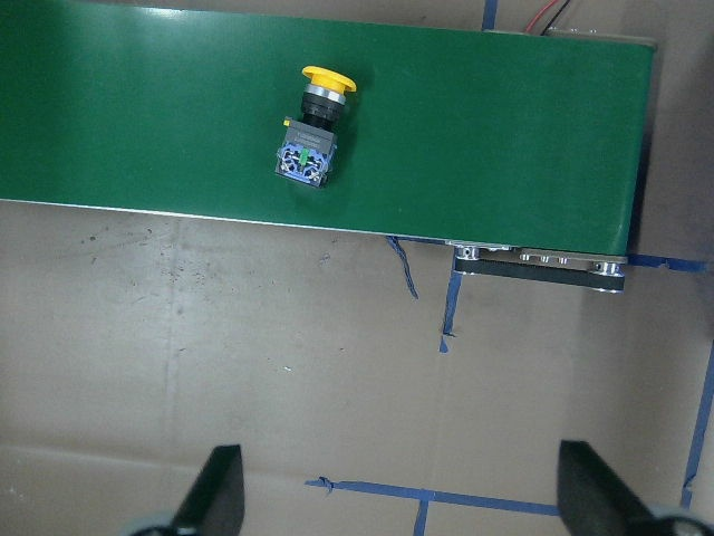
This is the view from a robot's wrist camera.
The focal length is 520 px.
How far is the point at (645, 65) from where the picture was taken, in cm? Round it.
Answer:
37 cm.
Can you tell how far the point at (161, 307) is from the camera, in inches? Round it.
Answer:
Depth: 19 in.
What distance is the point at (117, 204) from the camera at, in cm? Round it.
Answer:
It's roughly 39 cm from the lens.
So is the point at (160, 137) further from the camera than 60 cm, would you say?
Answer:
No.
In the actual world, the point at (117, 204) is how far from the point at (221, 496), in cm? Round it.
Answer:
It comes to 32 cm.
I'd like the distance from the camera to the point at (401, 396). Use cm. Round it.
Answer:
Around 48 cm.
